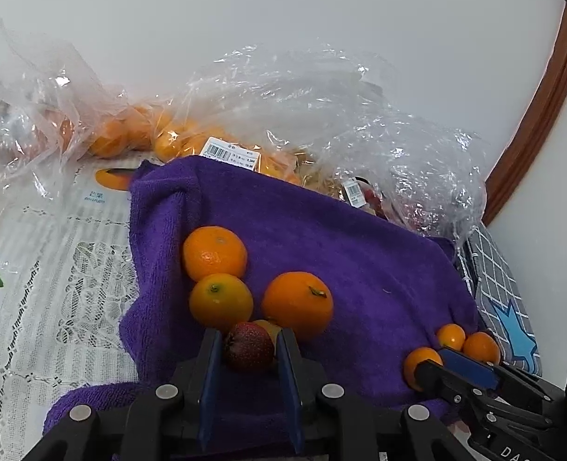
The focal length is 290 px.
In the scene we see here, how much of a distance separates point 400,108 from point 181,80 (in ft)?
1.11

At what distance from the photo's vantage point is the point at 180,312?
128 mm

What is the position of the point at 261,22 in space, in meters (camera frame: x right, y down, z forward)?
(-0.017, -0.262, 0.286)

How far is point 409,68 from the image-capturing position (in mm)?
371

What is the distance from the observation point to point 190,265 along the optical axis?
154 millimetres

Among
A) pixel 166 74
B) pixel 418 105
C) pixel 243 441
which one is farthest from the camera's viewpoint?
pixel 418 105

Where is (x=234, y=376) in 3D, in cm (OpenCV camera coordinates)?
(-2.4, 7.4, 12.9)

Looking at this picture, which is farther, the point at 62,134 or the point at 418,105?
the point at 418,105

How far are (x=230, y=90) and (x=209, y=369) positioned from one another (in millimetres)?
304

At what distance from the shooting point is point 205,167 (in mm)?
226

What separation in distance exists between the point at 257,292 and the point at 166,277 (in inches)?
2.87

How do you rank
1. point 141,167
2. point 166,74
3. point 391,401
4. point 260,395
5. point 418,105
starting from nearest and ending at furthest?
1. point 260,395
2. point 391,401
3. point 141,167
4. point 166,74
5. point 418,105

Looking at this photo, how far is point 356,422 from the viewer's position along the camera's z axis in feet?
0.20

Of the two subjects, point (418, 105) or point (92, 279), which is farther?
point (418, 105)

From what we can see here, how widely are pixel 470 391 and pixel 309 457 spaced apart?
10.1 cm

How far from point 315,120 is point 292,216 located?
15.7 centimetres

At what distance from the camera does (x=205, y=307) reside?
0.13m

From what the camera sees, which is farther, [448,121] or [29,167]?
[448,121]

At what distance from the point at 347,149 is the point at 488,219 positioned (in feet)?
1.70

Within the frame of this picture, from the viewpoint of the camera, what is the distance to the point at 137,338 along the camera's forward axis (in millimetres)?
96

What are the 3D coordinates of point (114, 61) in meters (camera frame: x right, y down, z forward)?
(-0.193, -0.215, 0.258)

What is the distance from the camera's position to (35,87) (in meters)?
0.14

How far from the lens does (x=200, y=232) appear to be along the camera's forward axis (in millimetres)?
163
